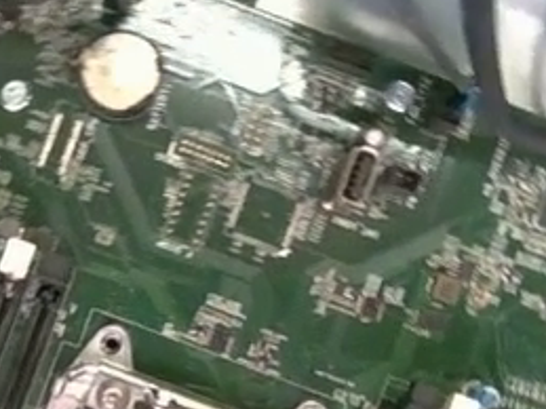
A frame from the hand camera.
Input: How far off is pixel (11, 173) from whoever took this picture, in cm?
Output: 21.2
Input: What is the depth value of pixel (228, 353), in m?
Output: 0.218
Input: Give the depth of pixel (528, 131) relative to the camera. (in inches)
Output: 9.0
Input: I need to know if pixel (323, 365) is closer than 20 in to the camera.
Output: yes
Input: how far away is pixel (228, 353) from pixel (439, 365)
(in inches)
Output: 2.2
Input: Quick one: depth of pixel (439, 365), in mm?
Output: 228
